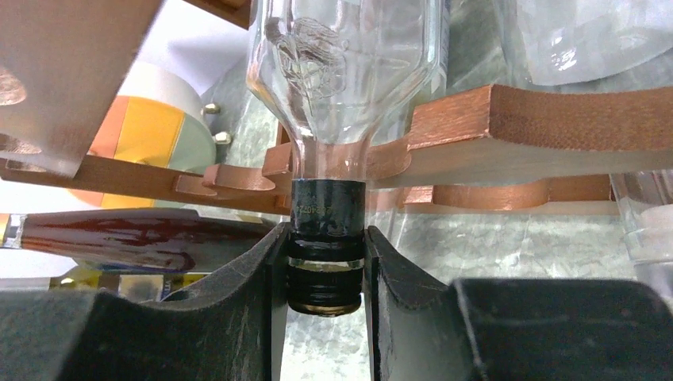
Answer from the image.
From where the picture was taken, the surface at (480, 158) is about 10.1 cm away.
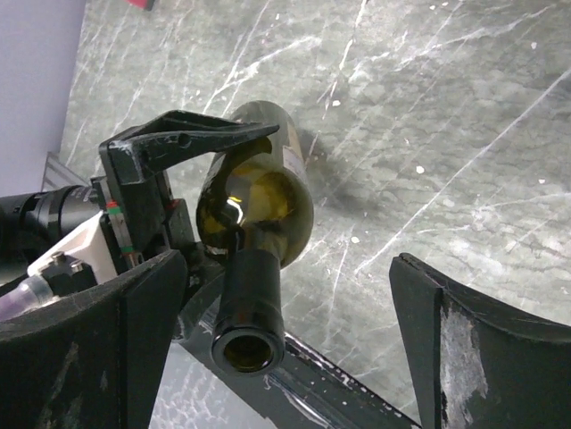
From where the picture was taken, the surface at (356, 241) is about 39.3 cm away.
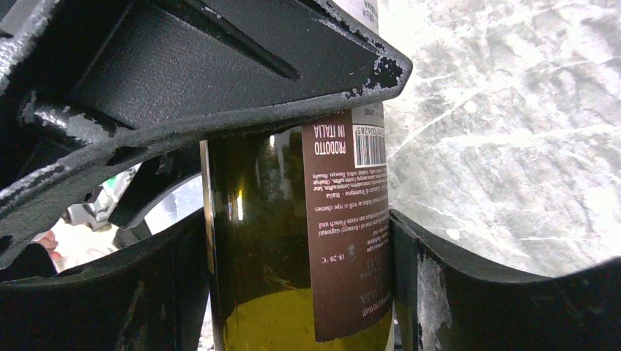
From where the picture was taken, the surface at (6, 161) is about 6.6 cm away.
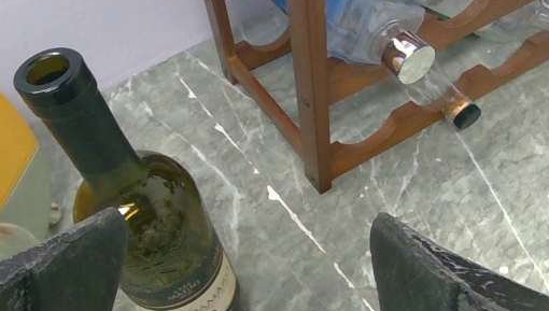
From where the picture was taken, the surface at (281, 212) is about 47.4 cm away.
